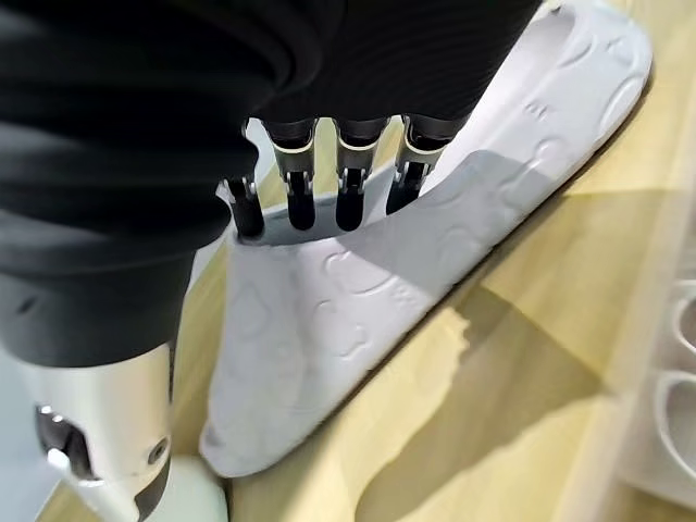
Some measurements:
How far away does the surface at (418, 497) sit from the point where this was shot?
0.121 meters
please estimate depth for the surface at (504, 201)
0.139 meters
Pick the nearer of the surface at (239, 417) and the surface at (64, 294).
the surface at (64, 294)
